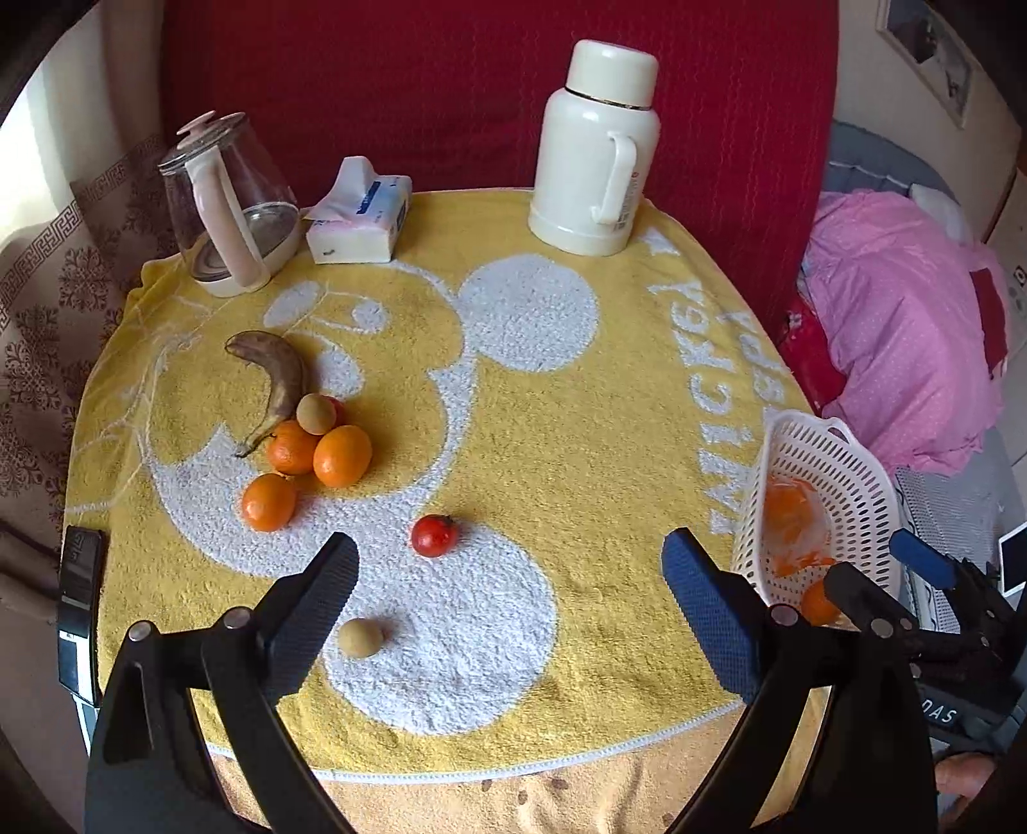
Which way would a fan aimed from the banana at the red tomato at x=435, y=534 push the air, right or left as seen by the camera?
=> Right
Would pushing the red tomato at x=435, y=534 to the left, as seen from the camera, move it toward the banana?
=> Yes
